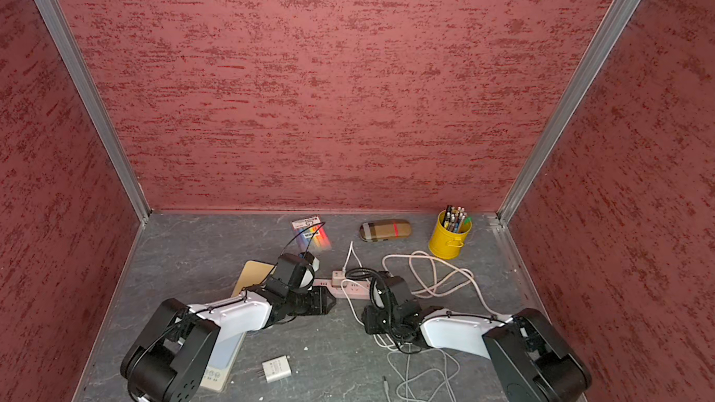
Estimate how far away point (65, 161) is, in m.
0.870
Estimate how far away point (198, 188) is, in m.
1.194
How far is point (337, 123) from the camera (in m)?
1.008
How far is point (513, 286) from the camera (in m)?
1.068
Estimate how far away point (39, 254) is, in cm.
78.8
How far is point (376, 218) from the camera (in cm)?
122.7
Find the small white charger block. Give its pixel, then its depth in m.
(277, 368), 0.882 m
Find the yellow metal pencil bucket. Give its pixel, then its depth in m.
(444, 243), 1.070 m
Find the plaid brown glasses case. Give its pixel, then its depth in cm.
(369, 231), 114.3 cm
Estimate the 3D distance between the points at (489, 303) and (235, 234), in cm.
76.3
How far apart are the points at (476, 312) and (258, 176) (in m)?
0.733
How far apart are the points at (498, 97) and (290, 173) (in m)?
0.588
